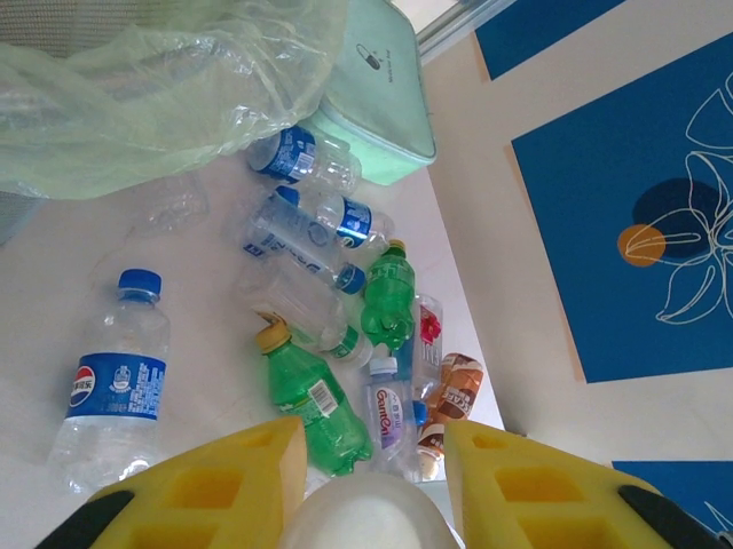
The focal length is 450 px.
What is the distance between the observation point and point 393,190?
68.8cm

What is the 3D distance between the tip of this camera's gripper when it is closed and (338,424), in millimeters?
342

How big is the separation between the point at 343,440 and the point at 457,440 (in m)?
0.360

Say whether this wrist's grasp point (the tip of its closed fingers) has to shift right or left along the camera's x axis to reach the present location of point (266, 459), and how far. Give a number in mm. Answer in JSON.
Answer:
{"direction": "left", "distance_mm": 18}

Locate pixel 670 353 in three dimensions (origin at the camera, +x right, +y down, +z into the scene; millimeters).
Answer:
(433, 114, 636)

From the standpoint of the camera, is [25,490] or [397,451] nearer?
[25,490]

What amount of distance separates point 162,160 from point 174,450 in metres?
0.301

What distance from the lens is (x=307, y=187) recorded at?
0.502 meters

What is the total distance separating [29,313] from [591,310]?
0.703 m

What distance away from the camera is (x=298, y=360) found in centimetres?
41.2

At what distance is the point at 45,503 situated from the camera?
0.295 m

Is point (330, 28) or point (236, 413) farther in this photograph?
point (236, 413)

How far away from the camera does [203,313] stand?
0.411 metres

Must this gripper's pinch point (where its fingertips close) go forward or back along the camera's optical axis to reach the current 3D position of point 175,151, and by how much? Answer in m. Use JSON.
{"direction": "forward", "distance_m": 0.041}

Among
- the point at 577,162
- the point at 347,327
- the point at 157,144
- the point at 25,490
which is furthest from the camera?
the point at 577,162

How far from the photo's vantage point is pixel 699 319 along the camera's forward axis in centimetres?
61.1

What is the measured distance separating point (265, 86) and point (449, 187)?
0.722m

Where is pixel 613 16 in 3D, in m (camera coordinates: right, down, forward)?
(0.355, -0.372, 0.643)

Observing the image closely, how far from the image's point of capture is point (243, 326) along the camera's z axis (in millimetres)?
438

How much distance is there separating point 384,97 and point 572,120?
1.050ft

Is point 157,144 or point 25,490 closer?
point 157,144

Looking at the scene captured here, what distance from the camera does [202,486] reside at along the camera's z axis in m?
0.072

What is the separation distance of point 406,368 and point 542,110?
1.573 ft

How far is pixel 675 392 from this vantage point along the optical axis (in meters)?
0.636

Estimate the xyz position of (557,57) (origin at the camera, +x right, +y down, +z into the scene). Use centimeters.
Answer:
(29.7, -33.8, 69.7)

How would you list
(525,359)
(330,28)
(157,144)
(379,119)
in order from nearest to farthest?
(157,144) < (330,28) < (379,119) < (525,359)

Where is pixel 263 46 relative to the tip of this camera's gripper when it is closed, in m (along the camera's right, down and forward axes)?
(-0.035, -0.108, 0.050)
